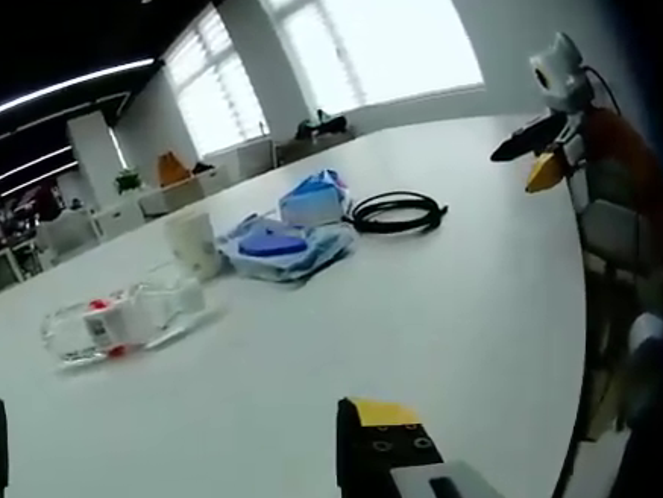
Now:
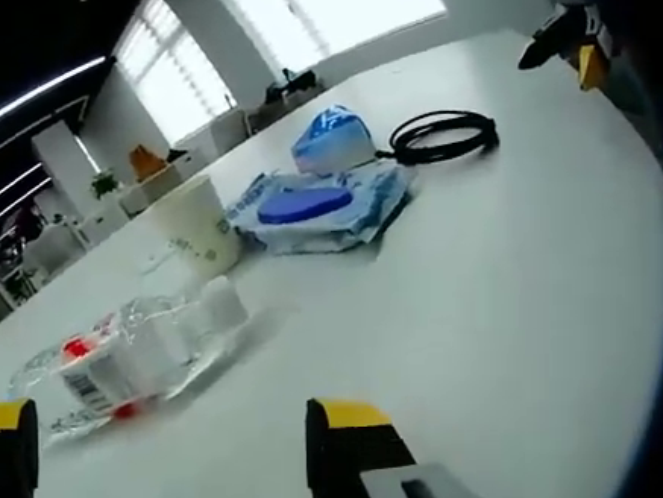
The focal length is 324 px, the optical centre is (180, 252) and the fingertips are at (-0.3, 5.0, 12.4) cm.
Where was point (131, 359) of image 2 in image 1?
[131, 317]
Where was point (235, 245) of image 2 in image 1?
[217, 263]
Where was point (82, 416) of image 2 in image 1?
[90, 351]
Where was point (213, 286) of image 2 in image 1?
[187, 283]
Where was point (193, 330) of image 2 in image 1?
[171, 308]
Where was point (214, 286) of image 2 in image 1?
[188, 284]
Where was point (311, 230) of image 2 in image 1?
[264, 264]
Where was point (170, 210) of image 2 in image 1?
[173, 229]
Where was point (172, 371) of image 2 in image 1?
[153, 330]
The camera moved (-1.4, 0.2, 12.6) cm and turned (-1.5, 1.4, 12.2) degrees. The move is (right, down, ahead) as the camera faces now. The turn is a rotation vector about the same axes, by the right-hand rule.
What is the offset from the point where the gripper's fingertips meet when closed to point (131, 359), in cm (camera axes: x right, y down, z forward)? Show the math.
In image 1: (131, 317)
Lens distortion: small
With the camera's turn undone = (131, 317) rotated by (1.5, -1.4, -12.2) degrees = (137, 318)
Disparity in y = 318 - 359 = -41 px
Pixels from centre = 318 - 252 = 66 px
Depth = (focal length * move down - pixels from centre * move ahead) / disparity = (324 * 0.2 - 66 * 12.6) / (-41) = (64.8 - 831.6) / (-41) = -766.8 / (-41) = 18.7 cm
Right of the camera: about -3.0 cm
Down from the camera: about 6.4 cm
Offset = (right, down, depth) - fingertips = (-3.0, 6.4, 18.7) - (-0.3, 5.0, 12.4) = (-2.7, 1.4, 6.3) cm
Between the fingers? no
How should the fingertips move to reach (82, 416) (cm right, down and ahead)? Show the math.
In image 1: (90, 351)
Lens distortion: too large to triangulate
Depth: about 18.8 cm
Right of the camera: about -6.5 cm
Down from the camera: about 10.9 cm
Offset = (right, down, depth) - fingertips = (-6.5, 10.9, 18.8) - (-0.3, 5.0, 12.4) = (-6.2, 5.9, 6.4) cm
Between the fingers? no
